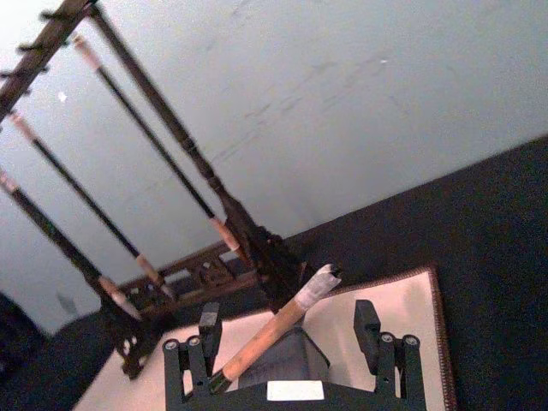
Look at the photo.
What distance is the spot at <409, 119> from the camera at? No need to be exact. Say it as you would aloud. three hundred eighty-six millimetres
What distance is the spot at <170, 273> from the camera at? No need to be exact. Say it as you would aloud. three hundred eighty-one millimetres
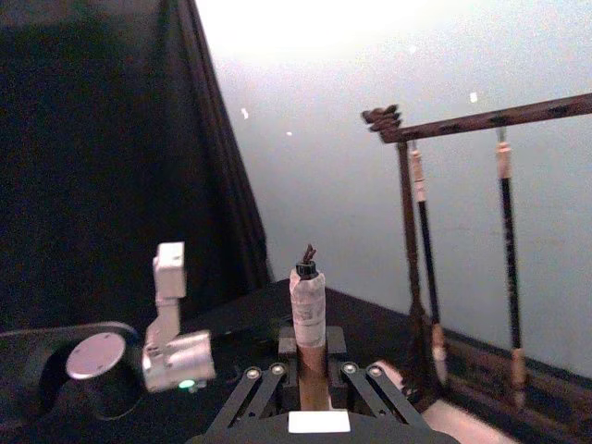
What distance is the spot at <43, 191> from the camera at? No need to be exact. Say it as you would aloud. seven hundred eighty-five millimetres
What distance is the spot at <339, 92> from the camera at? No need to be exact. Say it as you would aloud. six hundred fifty-one millimetres
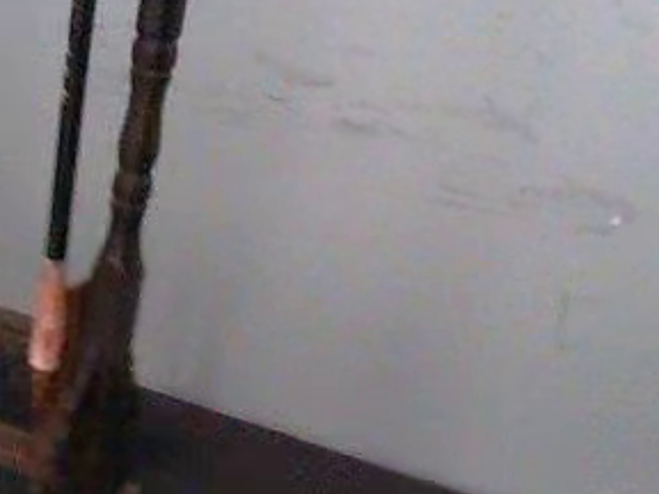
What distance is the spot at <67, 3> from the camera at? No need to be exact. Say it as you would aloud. four hundred forty-three millimetres
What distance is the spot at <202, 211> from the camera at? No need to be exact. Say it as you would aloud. four hundred fifty-five millimetres
